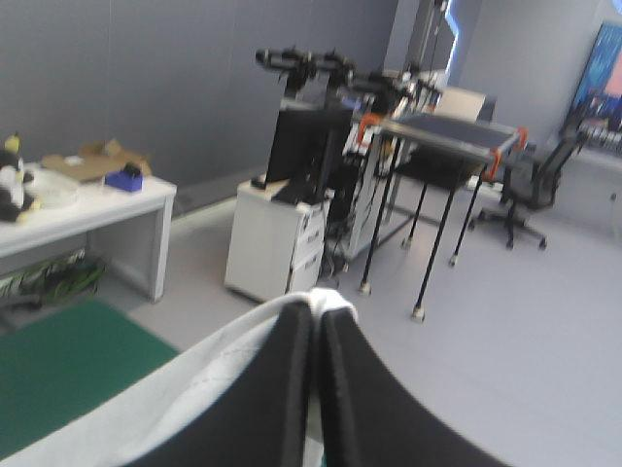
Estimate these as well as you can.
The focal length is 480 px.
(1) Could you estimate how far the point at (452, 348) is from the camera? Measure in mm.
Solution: 2825 mm.
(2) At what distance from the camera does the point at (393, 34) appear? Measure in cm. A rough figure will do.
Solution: 514 cm.
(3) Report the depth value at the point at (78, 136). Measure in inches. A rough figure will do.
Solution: 102 in.
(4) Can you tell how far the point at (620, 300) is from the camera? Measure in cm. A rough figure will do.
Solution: 389 cm.
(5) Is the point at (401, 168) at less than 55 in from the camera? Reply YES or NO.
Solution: NO.
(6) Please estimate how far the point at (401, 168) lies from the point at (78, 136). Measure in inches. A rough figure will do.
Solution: 78 in.
